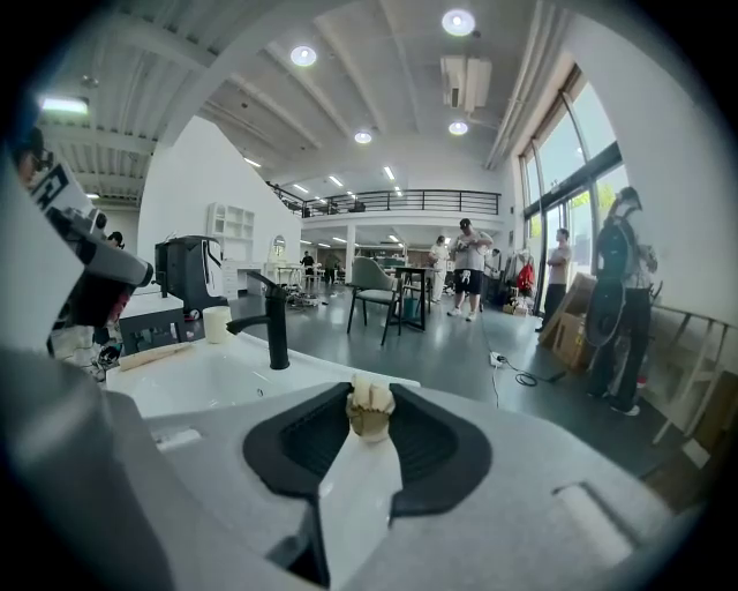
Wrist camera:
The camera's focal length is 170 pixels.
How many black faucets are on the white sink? One faucet
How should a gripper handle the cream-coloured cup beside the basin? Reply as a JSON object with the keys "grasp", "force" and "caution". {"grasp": "around the sides", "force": "gentle", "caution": "keep it upright and avoid bumping the faucet"}
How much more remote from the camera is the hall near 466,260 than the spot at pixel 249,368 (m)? about 2.19 metres
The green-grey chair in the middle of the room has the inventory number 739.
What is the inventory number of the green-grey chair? The green-grey chair's inventory number is 739.
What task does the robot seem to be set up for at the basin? Cleaning a sink
